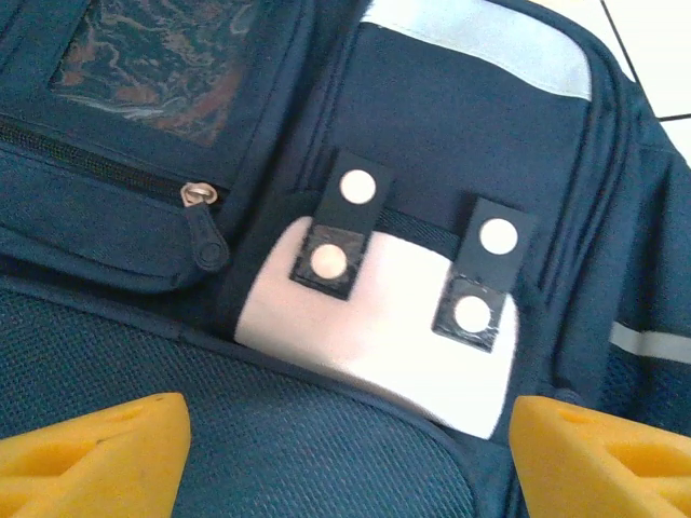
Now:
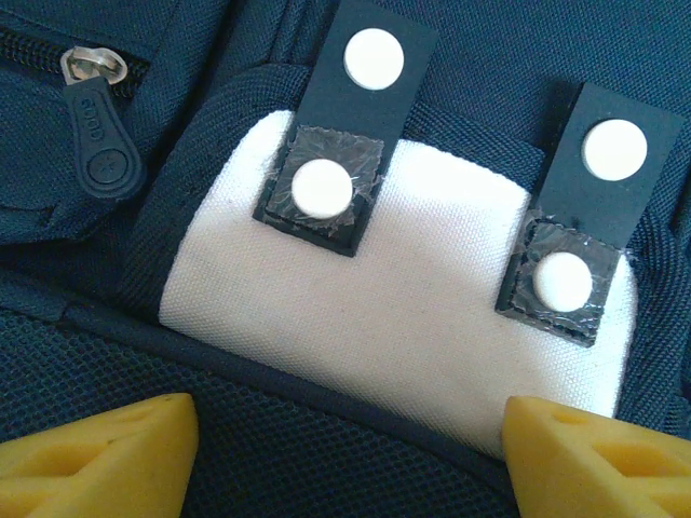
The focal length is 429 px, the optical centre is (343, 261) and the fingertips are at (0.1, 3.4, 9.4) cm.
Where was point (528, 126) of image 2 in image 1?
[449, 222]
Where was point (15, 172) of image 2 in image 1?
[157, 255]
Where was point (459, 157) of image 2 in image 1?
[408, 241]
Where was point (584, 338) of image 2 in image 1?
[486, 347]
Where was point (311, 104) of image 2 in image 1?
[321, 213]
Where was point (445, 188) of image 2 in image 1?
[398, 261]
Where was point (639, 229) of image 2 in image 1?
[516, 282]
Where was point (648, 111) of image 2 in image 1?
[516, 214]
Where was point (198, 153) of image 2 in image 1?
[257, 242]
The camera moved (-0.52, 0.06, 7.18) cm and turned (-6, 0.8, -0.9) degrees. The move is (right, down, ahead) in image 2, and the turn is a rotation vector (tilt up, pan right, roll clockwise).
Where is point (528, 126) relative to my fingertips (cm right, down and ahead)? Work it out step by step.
Same point in image 1: (449, 222)
Lens distortion: small
Corrected for the turn = (449, 222) rotated by (6, -0.8, 0.9) degrees = (445, 178)
Shift in x = 445 − 528 = -83 px
Pixels from centre = 445 − 343 = 102 px
Depth = (focal length × move right − pixels from centre × move ahead) ÷ shift = (429 × (-0.52) − 102 × 7.18) ÷ (-83) = (-223.08 − 732.36) ÷ (-83) = -955.44 ÷ (-83) = 11.5 cm
Right of the camera = (x − centre x) × depth ÷ focal length = (528 − 343) × 11.5 ÷ 429 = 5.0 cm
Down from the camera = (y − centre y) × depth ÷ focal length = (126 − 261) × 11.5 ÷ 429 = -3.6 cm
From the fingertips = (right, down, depth) − fingertips = (5.0, -3.6, 11.5) − (0.1, 3.4, 9.4) = (4.9, -7.0, 2.1) cm
Is that point where the fingertips would close? no
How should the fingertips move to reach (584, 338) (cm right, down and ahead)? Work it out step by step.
Same point in image 1: (486, 347)
Lens distortion: small
Corrected for the turn = (486, 347) rotated by (6, -0.8, 0.9) degrees = (476, 303)
Shift in x = 476 − 584 = -108 px
Pixels from centre = 476 − 343 = 133 px
Depth = (focal length × move right − pixels from centre × move ahead) ÷ shift = (429 × (-0.52) − 133 × 7.18) ÷ (-108) = (-223.08 − 954.94) ÷ (-108) = -1178.02 ÷ (-108) = 10.9 cm
Right of the camera = (x − centre x) × depth ÷ focal length = (584 − 343) × 10.9 ÷ 429 = 6.1 cm
Down from the camera = (y − centre y) × depth ÷ focal length = (338 − 261) × 10.9 ÷ 429 = 2.0 cm
From the fingertips = (right, down, depth) − fingertips = (6.1, 2.0, 10.9) − (0.1, 3.4, 9.4) = (6.0, -1.4, 1.5) cm
Is that point where the fingertips would close? no
